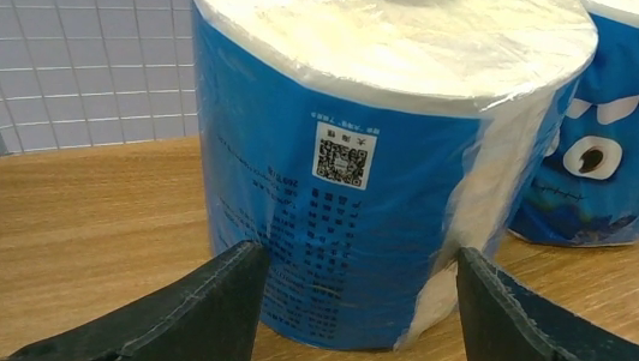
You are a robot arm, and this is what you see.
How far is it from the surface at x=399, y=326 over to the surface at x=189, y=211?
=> I get 9.6 cm.
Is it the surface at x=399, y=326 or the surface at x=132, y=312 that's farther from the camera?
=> The surface at x=399, y=326 is further away.
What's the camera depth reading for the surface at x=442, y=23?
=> Roughly 11.8 cm.
